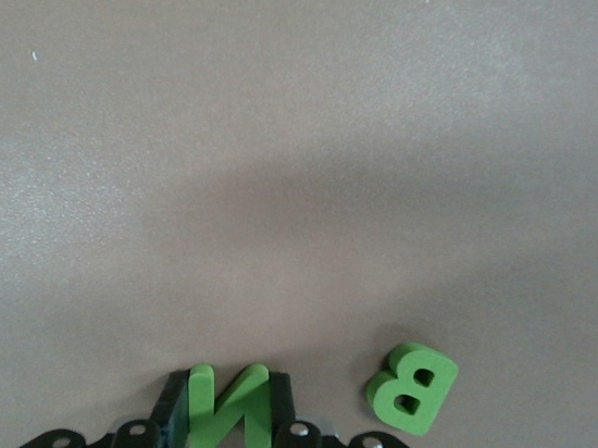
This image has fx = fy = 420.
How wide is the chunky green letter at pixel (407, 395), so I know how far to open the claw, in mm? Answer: 24
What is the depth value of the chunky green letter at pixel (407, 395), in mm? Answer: 161
